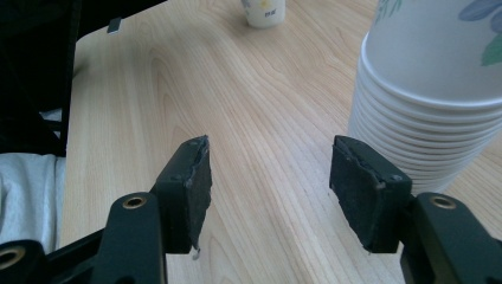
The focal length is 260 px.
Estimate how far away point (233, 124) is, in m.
0.258
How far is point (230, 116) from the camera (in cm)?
26.5
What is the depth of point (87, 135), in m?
0.297
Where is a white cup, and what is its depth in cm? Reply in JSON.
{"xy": [262, 20], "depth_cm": 34.0}
